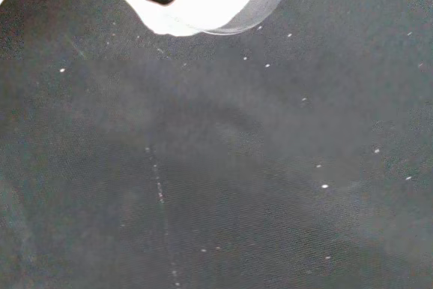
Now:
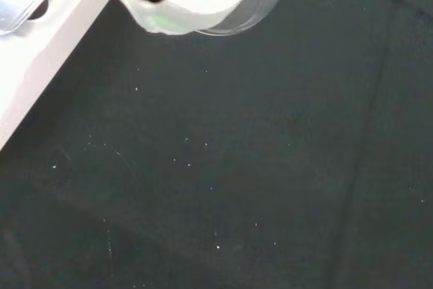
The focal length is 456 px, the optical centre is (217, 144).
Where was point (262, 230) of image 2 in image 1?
[388, 159]
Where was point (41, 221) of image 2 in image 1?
[47, 152]
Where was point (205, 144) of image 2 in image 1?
[288, 35]
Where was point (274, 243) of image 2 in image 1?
[409, 178]
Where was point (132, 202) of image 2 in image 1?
[188, 121]
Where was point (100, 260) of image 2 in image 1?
[145, 210]
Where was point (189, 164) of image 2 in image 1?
[267, 65]
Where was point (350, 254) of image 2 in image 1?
out of view
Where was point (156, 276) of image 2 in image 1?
[237, 233]
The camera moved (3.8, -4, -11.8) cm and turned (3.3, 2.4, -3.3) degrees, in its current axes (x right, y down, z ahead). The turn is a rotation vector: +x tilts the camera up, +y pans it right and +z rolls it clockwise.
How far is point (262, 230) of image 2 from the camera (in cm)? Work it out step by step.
Match in image 1: (388, 159)
Lens distortion: small
Without the rotation = (388, 159) rotated by (-3.3, -2.4, 3.3) degrees = (365, 194)
Parallax in x = 365 − 262 = 103 px
Pixels from centre = 365 − 217 = 148 px
Depth = (focal length × move right − pixels from centre × move ahead) ÷ parallax = (456 × 3.8 − 148 × (-11.8)) ÷ 103 = (1732.8 − (-1746.4)) ÷ 103 = 3479.2 ÷ 103 = 33.8 cm
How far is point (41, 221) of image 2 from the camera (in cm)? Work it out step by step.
Match in image 1: (47, 152)
Lens distortion: small
Without the rotation = (47, 152) rotated by (-3.3, -2.4, 3.3) degrees = (24, 168)
Parallax in y = 168 − 221 = -53 px
Pixels from centre = 168 − 144 = 24 px
Depth = (focal length × move down − pixels from centre × move ahead) ÷ parallax = (456 × (-4) − 24 × (-11.8)) ÷ (-53) = (-1824 − (-283.2)) ÷ (-53) = -1540.8 ÷ (-53) = 29.1 cm
